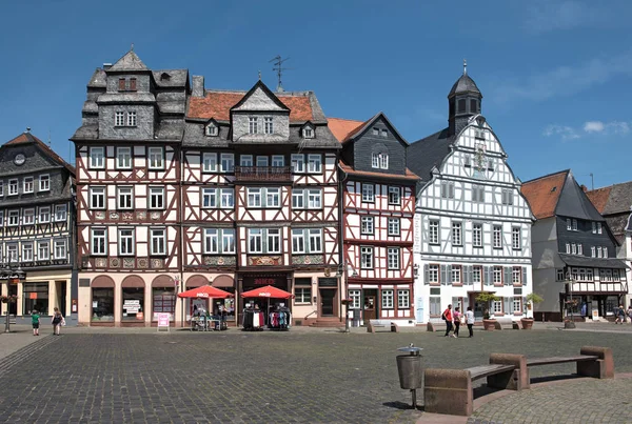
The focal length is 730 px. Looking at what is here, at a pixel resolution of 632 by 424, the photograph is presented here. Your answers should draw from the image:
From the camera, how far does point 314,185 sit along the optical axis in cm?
4700

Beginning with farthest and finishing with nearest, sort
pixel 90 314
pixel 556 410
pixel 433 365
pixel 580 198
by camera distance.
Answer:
pixel 580 198 → pixel 90 314 → pixel 433 365 → pixel 556 410

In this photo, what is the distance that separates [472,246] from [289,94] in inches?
691

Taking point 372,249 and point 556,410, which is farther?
point 372,249

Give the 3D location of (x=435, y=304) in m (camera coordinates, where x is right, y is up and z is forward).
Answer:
(8.46, -6.56, 51.84)

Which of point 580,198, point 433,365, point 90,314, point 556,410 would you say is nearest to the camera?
point 556,410

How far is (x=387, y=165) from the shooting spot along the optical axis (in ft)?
164

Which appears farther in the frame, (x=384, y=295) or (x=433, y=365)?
(x=384, y=295)

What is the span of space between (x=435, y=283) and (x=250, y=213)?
14.9 meters

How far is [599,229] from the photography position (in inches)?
2522

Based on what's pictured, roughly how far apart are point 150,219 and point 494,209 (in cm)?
2616

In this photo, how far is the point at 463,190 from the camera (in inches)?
2142

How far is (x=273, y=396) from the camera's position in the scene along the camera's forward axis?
1297 centimetres

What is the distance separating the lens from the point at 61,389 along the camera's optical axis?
13.7 meters

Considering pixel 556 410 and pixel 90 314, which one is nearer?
pixel 556 410

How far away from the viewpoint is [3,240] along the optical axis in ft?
166

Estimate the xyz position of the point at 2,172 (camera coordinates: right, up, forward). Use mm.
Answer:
(-21892, 2796, 51156)

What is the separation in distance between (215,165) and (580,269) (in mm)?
33113

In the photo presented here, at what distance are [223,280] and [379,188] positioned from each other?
1233cm

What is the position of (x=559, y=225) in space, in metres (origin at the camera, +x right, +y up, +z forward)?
(20.11, -1.13, 60.38)

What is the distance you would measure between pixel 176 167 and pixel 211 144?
2.61 m

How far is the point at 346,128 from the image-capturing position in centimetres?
5381

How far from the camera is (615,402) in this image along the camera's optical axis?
12609mm
